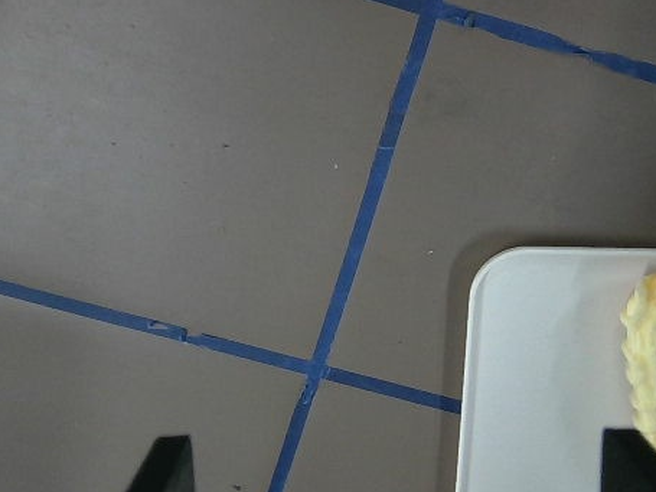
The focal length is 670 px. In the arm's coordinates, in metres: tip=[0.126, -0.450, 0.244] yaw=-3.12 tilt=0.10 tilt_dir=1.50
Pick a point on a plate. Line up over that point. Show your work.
Plate: at (544, 388)
Going straight down, the gripper lands at: (366, 211)
Gap right in the picture ~ 0.113 m
Gap up in the picture ~ -0.121 m
Picture right, in the arm's axes = (cos(yaw), sin(yaw)) = (cos(-3.12), sin(-3.12)) = (-1.000, -0.022)
Picture up, in the arm's axes = (-sin(yaw), cos(yaw)) = (0.022, -1.000)
Move = gap right * picture right + gap up * picture up = 0.113 * (-1.000, -0.022) + (-0.121) * (0.022, -1.000) = (-0.116, 0.119) m
New position = tip + move = (0.126, -0.450) + (-0.116, 0.119) = (0.010, -0.331) m
Length of the move = sqrt((-0.116)**2 + 0.119**2) = 0.166 m
Lined up already (within 0.02 m)? 0.166 >= 0.02, so no
